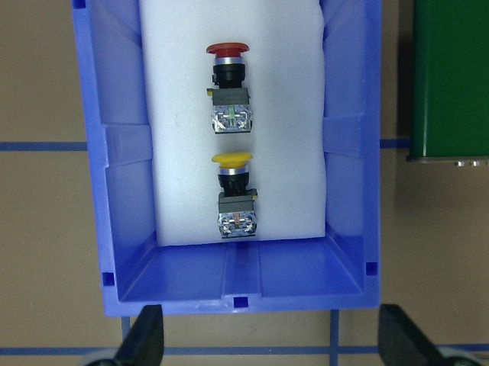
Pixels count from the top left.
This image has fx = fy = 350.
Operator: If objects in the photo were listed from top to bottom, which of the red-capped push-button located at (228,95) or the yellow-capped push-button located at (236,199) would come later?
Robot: The yellow-capped push-button.
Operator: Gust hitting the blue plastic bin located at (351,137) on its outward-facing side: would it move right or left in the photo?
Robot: Left.
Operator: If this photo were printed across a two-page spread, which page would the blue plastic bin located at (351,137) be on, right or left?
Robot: Right.
